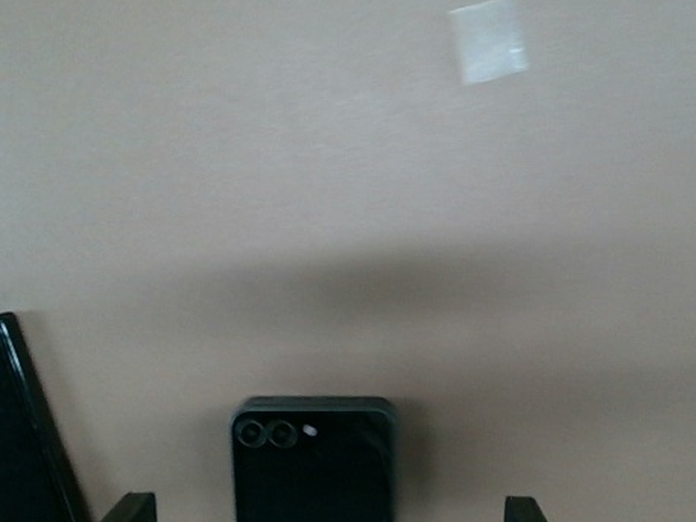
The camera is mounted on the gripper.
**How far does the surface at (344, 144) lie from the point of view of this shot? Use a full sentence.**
The depth of the surface at (344, 144) is 24.2 cm.

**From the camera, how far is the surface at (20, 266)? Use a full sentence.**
The distance from the camera to the surface at (20, 266) is 26.1 cm.

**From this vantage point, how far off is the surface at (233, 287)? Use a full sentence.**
The z-distance from the camera to the surface at (233, 287) is 25.4 cm.

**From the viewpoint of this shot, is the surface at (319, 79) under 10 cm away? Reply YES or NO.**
NO

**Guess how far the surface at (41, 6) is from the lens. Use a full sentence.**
The surface at (41, 6) sits 24.5 cm from the camera.

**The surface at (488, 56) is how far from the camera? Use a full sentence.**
Measured from the camera, the surface at (488, 56) is 23.3 cm away.

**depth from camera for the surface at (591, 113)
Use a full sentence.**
The surface at (591, 113) lies at roughly 23.2 cm from the camera.

